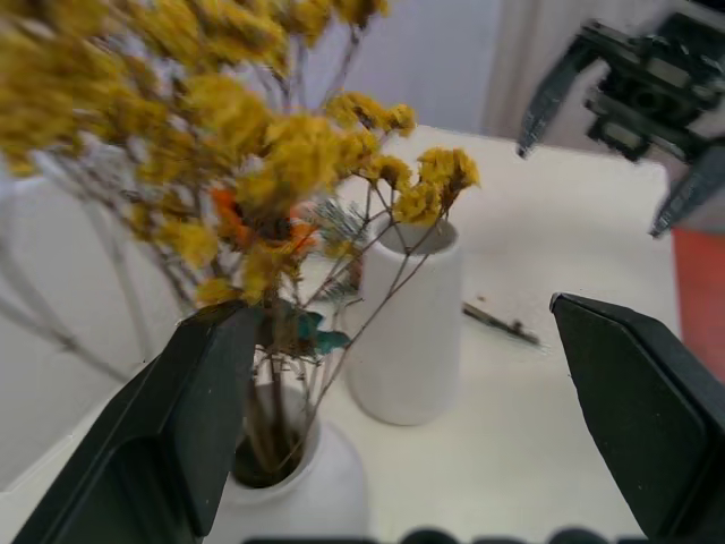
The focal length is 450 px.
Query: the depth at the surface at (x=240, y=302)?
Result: roughly 3.7 in
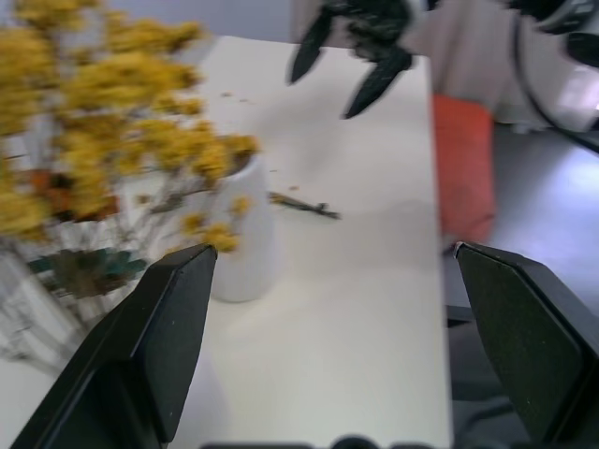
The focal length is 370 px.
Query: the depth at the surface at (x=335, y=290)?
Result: roughly 13.6 in
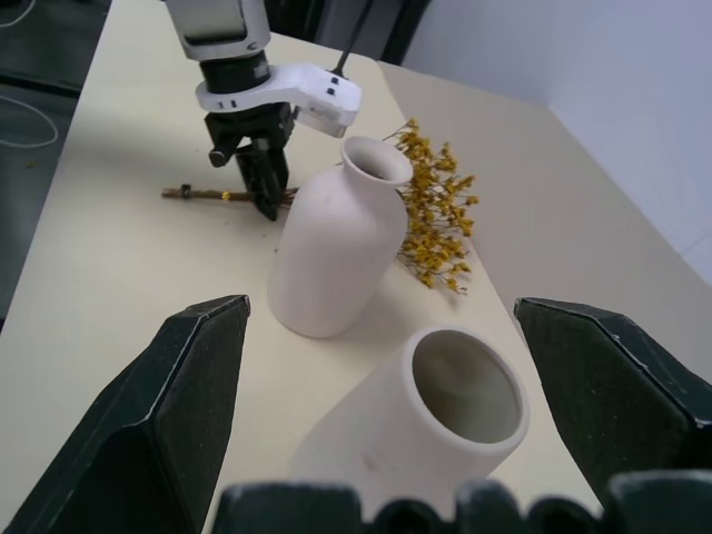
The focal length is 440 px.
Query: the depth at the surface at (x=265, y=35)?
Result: roughly 11.7 in
